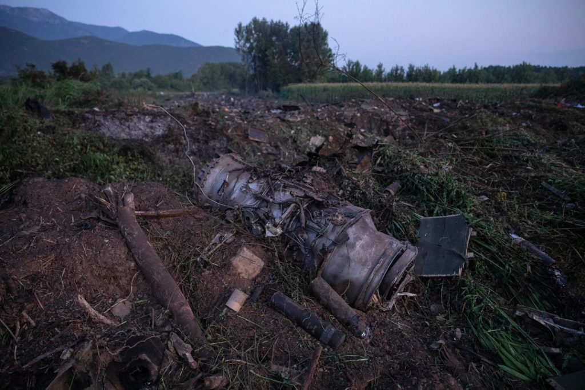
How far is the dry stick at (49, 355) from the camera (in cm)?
210.5
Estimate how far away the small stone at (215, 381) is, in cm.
218.0
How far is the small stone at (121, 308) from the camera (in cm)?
259.0
